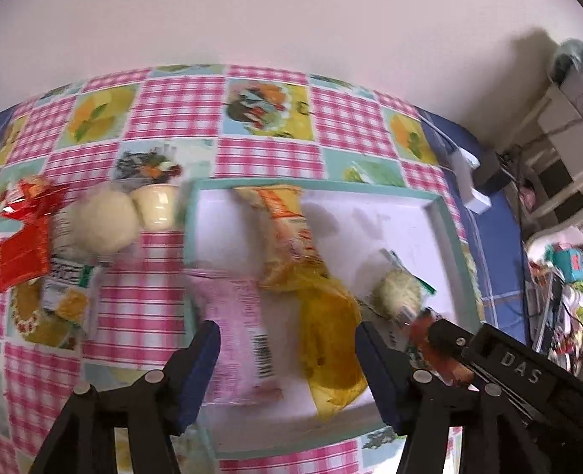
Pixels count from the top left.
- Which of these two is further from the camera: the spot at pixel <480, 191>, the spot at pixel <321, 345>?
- the spot at pixel <480, 191>
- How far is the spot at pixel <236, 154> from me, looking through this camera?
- 28.1 cm
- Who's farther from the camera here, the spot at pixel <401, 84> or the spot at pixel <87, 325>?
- the spot at pixel <401, 84>
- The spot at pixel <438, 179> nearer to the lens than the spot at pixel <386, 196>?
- no
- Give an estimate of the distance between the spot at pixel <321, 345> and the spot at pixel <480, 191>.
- 35.9 cm
